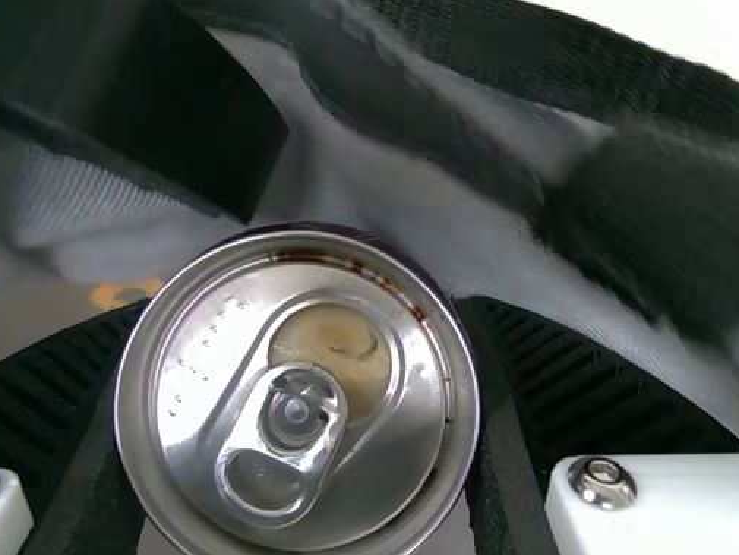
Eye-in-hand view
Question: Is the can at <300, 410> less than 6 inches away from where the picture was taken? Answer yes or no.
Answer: Yes

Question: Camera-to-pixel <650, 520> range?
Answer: 2.4 inches

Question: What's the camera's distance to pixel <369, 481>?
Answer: 3.4 inches

